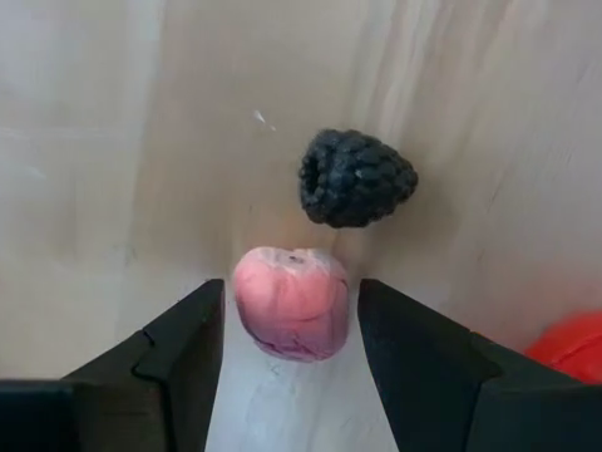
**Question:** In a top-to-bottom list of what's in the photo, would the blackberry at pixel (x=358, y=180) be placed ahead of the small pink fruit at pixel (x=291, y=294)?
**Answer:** yes

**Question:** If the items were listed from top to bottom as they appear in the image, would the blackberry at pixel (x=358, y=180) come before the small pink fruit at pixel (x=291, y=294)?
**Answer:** yes

